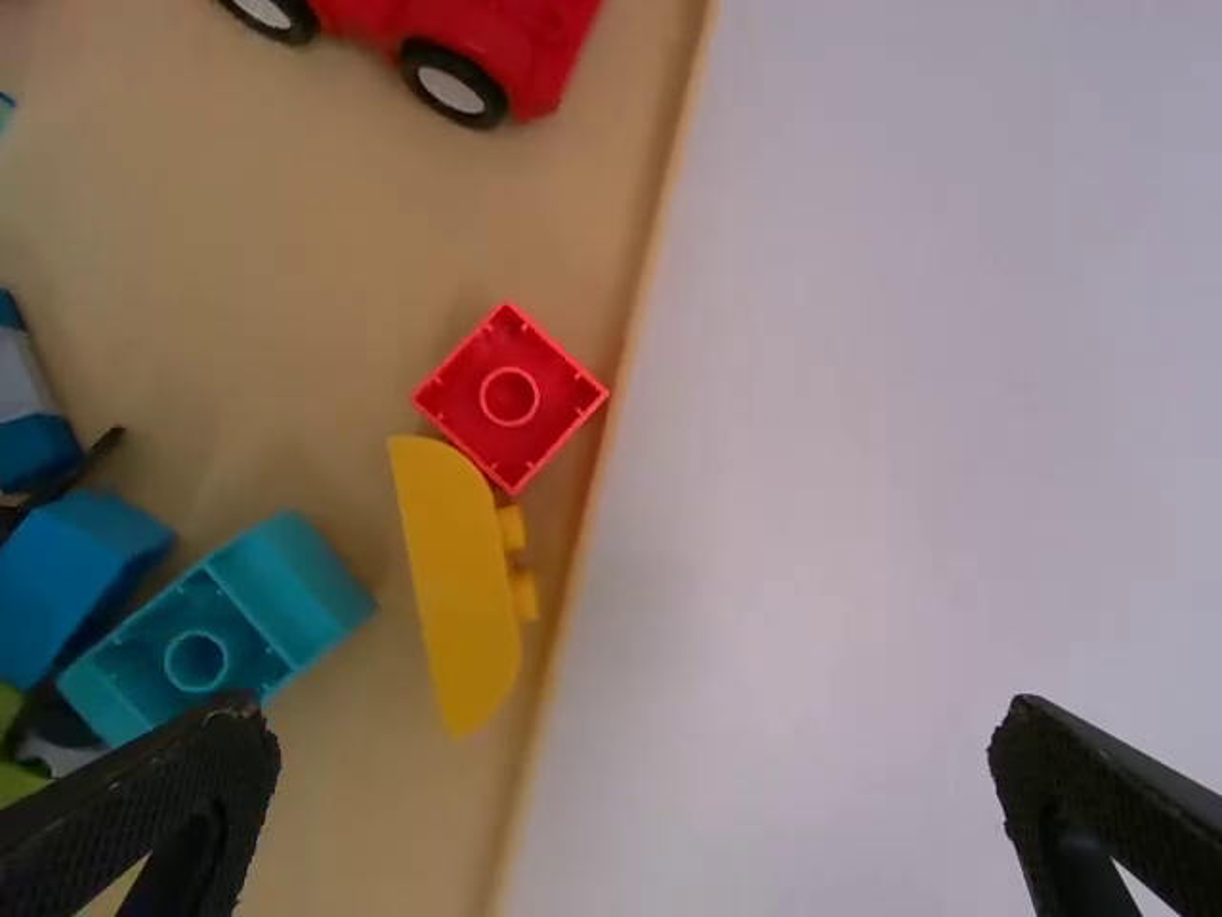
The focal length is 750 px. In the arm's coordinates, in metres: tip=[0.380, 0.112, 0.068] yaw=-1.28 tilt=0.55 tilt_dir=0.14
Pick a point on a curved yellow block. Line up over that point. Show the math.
Curved yellow block: at (472, 600)
Going straight down, the gripper lands at: (596, 631)
Gap right in the picture ≈ -0.027 m
Gap up in the picture ≈ 0.012 m
Picture right, in the arm's axes = (cos(yaw), sin(yaw)) = (cos(-1.28), sin(-1.28)) = (0.287, -0.958)
Picture up, in the arm's axes = (-sin(yaw), cos(yaw)) = (0.958, 0.287)
Move = gap right * picture right + gap up * picture up = -0.027 * (0.287, -0.958) + 0.012 * (0.958, 0.287) = (0.004, 0.029) m
New position = tip + move = (0.380, 0.112) + (0.004, 0.029) = (0.384, 0.141) m
Length of the move = sqrt(0.004^2 + 0.029^2) = 0.029 m
Lined up before moving (within 0.02 m)? 0.029 >= 0.02, so no
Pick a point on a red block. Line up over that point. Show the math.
Red block: at (506, 396)
Going straight down, the gripper lands at: (596, 631)
Gap right in the picture ≈ -0.020 m
Gap up in the picture ≈ 0.057 m
Picture right, in the arm's axes = (cos(yaw), sin(yaw)) = (cos(-1.28), sin(-1.28)) = (0.287, -0.958)
Picture up, in the arm's axes = (-sin(yaw), cos(yaw)) = (0.958, 0.287)
Move = gap right * picture right + gap up * picture up = -0.020 * (0.287, -0.958) + 0.057 * (0.958, 0.287) = (0.049, 0.036) m
New position = tip + move = (0.380, 0.112) + (0.049, 0.036) = (0.429, 0.148) m
Length of the move = sqrt(0.049^2 + 0.036^2) = 0.061 m
Lined up before moving (within 0.02 m)? 0.061 >= 0.02, so no
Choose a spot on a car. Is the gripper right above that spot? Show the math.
Car: at (482, 62)
Going straight down, the gripper lands at: (596, 631)
Gap right in the picture ≈ -0.027 m
Gap up in the picture ≈ 0.131 m
Picture right, in the arm's axes = (cos(yaw), sin(yaw)) = (cos(-1.28), sin(-1.28)) = (0.287, -0.958)
Picture up, in the arm's axes = (-sin(yaw), cos(yaw)) = (0.958, 0.287)
Move = gap right * picture right + gap up * picture up = -0.027 * (0.287, -0.958) + 0.131 * (0.958, 0.287) = (0.118, 0.063) m
New position = tip + move = (0.380, 0.112) + (0.118, 0.063) = (0.498, 0.175) m
Length of the move = sqrt(0.118^2 + 0.063^2) = 0.134 m
Lined up (within 0.02 m)? 0.134 >= 0.02, so no
